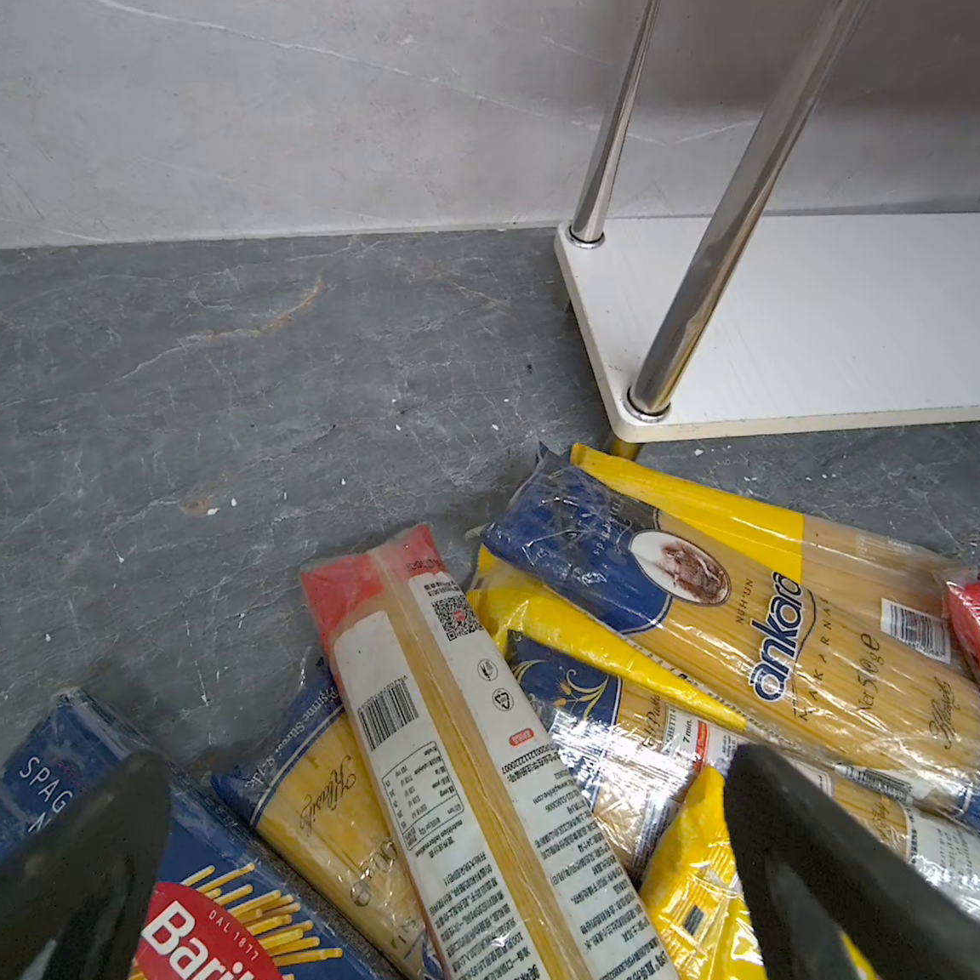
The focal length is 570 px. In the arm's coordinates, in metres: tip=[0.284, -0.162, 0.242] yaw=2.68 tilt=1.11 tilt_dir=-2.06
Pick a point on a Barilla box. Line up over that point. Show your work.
Barilla box: pixel (243, 933)
Going straight down, the gripper lands at: (421, 868)
Offset right in the picture ≈ -0.071 m
Offset up in the picture ≈ -0.020 m
Picture right, in the arm's axes = (cos(yaw), sin(yaw)) = (cos(2.68), sin(2.68)) = (-0.895, 0.445)
Picture up, in the arm's axes = (-sin(yaw), cos(yaw)) = (-0.445, -0.895)
Move = offset right × picture right + offset up × picture up = -0.071 × (-0.895, 0.445) + (-0.020) × (-0.445, -0.895) = (0.072, -0.014) m
Goal = tip + move = (0.284, -0.162) + (0.072, -0.014) = (0.356, -0.176) m
Distance to move = √(0.072² + (-0.014)²) = 0.073 m
Lined up already (within 0.02 m)? 0.073 ≥ 0.02, so no
